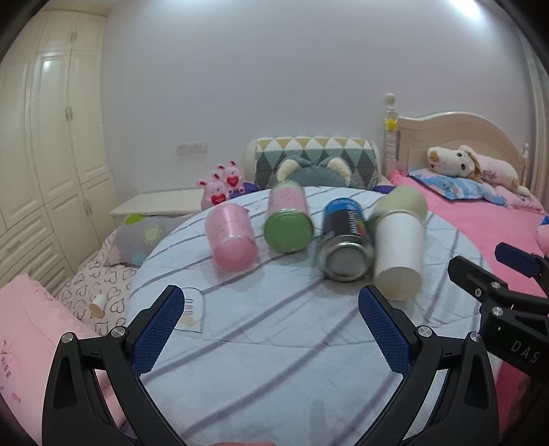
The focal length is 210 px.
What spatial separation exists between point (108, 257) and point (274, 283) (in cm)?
118.1

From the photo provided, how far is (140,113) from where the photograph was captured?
1226 millimetres

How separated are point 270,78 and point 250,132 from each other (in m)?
0.370

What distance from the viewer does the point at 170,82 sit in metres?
1.094

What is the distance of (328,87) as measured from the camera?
39.48 inches

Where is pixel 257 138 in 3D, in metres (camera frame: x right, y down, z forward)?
(-0.074, -0.536, 1.228)

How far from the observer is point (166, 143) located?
4.362 feet

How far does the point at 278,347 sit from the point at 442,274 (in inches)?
8.64

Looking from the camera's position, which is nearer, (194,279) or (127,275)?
(194,279)

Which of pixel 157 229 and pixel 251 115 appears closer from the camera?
pixel 157 229

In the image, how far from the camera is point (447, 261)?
0.710ft

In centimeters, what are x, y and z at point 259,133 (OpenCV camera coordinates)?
(-6.5, -56.4, 121.1)

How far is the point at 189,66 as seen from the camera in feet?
3.383

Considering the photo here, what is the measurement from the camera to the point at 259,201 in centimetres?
45.6

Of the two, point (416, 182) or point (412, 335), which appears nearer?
point (412, 335)

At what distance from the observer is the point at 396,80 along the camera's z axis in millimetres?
881

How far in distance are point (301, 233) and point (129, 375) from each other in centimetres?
24.8

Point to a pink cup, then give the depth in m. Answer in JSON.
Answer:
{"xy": [231, 236], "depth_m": 0.235}
